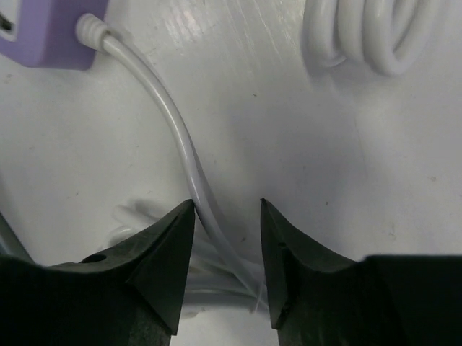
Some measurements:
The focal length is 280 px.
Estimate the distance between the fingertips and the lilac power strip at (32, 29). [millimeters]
about 117 millimetres

